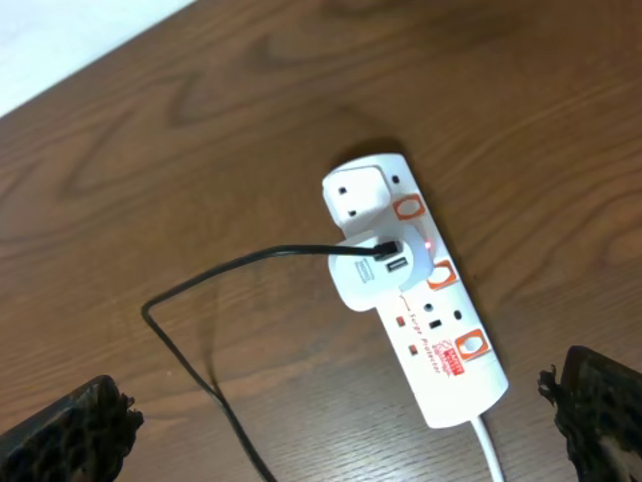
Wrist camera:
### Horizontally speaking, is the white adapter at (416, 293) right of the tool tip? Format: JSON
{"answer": true}

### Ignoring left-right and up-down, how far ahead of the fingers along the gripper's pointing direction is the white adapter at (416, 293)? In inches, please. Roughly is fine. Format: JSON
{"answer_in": 8}

